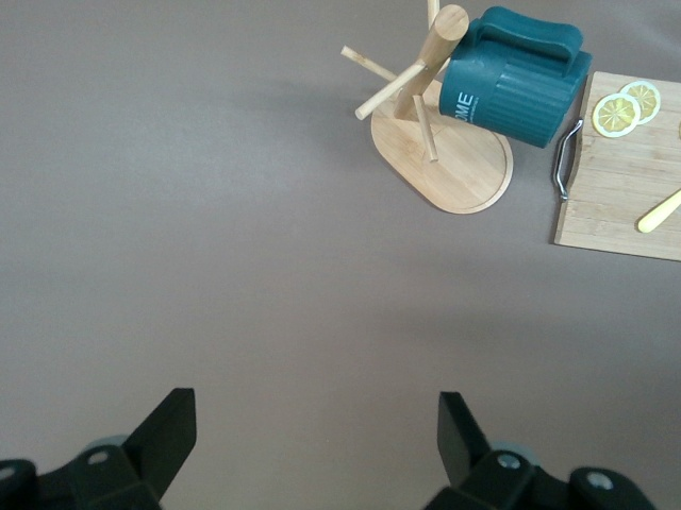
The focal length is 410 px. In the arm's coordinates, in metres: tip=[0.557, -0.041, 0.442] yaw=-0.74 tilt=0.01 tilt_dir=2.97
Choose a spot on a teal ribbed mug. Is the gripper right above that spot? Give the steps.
Teal ribbed mug: pixel (518, 68)
Where the gripper would land: (340, 272)
Error right in the image ≈ 0.147 m
Error up in the image ≈ 0.189 m
Image right, in the arm's axes = (cos(yaw), sin(yaw)) = (cos(-0.74), sin(-0.74)) = (0.738, -0.674)
Image up, in the arm's axes = (-sin(yaw), cos(yaw)) = (0.674, 0.738)
Move = error right × image right + error up × image up = 0.147 × (0.738, -0.674) + 0.189 × (0.674, 0.738) = (0.236, 0.040) m
New position = tip + move = (0.557, -0.041) + (0.236, 0.040) = (0.793, -0.001) m
Distance to move = √(0.236² + 0.040²) = 0.239 m
Lined up (within 0.02 m)? 0.239 ≥ 0.02, so no
